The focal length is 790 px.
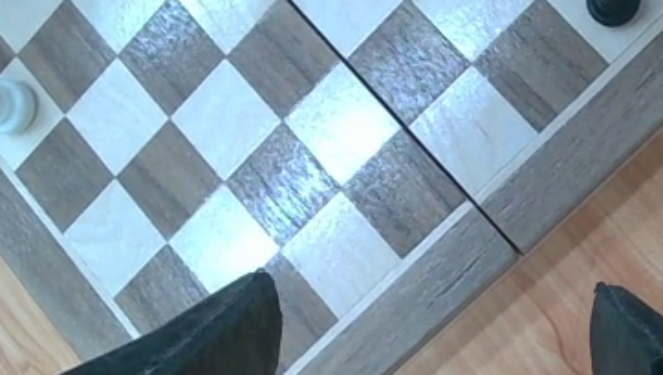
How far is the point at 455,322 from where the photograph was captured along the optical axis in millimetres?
269

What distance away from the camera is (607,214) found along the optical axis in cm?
25.1

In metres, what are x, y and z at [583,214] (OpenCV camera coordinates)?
(0.084, 0.009, 0.254)

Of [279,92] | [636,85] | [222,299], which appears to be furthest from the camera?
[279,92]

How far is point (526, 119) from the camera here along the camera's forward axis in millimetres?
236

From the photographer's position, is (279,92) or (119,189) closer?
(279,92)

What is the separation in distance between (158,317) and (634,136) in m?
0.172

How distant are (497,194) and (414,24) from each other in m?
0.060

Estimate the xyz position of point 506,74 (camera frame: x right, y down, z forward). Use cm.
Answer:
(5.4, -3.5, 23.9)

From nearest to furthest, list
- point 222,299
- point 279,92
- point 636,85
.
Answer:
point 222,299
point 636,85
point 279,92

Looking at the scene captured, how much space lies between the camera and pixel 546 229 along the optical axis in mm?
234

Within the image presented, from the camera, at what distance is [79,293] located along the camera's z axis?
0.297 m

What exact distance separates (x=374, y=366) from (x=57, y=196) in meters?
0.132

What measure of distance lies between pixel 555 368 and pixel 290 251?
0.097 metres

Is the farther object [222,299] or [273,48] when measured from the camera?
[273,48]

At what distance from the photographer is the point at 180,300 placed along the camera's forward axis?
0.282 metres

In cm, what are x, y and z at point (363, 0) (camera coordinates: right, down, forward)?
(1.1, -6.0, 25.8)

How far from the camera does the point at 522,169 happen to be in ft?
0.776

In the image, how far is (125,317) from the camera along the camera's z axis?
289 millimetres

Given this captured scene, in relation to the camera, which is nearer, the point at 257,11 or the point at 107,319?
the point at 257,11

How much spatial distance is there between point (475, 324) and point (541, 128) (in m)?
0.074

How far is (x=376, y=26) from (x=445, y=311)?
0.309 feet

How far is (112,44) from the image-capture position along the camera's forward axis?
293 millimetres
